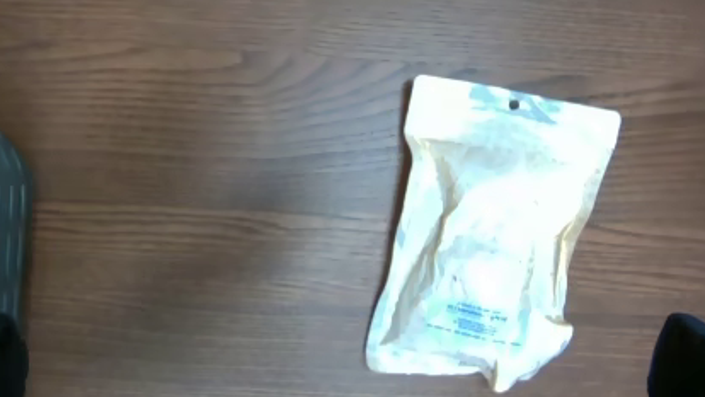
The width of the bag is 13.0 centimetres.
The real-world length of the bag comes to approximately 21.6 centimetres.
